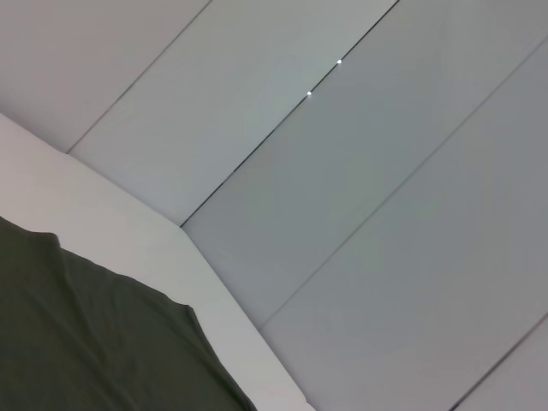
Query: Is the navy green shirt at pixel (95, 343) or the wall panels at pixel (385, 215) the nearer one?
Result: the navy green shirt
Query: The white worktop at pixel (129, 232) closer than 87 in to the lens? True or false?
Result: true
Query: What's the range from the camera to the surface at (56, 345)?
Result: 485 mm
